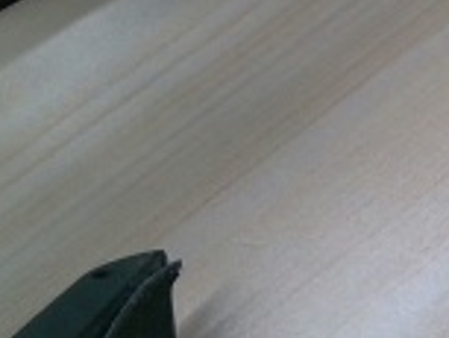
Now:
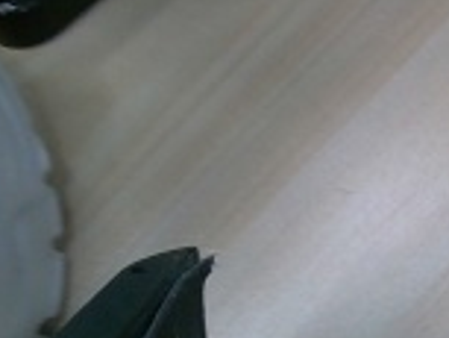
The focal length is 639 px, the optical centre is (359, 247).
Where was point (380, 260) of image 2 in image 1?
[288, 337]
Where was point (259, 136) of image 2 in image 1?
[151, 172]
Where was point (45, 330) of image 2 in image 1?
out of view
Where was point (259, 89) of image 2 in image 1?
[161, 119]
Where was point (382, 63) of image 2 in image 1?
[320, 96]
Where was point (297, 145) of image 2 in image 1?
[198, 185]
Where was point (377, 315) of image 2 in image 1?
out of view
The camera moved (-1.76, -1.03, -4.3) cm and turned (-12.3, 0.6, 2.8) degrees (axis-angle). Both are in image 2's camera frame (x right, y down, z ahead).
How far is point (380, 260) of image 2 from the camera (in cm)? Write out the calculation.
Same point in image 1: (288, 337)
Lens distortion: small
Without the rotation = (288, 337) rotated by (12.3, -0.6, -2.8) degrees = (283, 203)
Parallax in x = 283 − 380 = -97 px
Pixels from centre = 283 − 359 = -76 px
Depth = (focal length × move right − pixels from centre × move ahead) ÷ parallax = (639 × (-1.76) − (-76) × (-4.3)) ÷ (-97) = (-1124.64 − 326.8) ÷ (-97) = -1451.44 ÷ (-97) = 15.0 cm
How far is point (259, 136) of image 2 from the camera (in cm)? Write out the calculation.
Same point in image 1: (151, 172)
Lens distortion: small
Without the rotation = (151, 172) rotated by (12.3, -0.6, -2.8) degrees = (126, 38)
Parallax in x = 126 − 259 = -133 px
Pixels from centre = 126 − 359 = -233 px
Depth = (focal length × move right − pixels from centre × move ahead) ÷ parallax = (639 × (-1.76) − (-233) × (-4.3)) ÷ (-133) = (-1124.64 − 1001.9) ÷ (-133) = -2126.54 ÷ (-133) = 16.0 cm
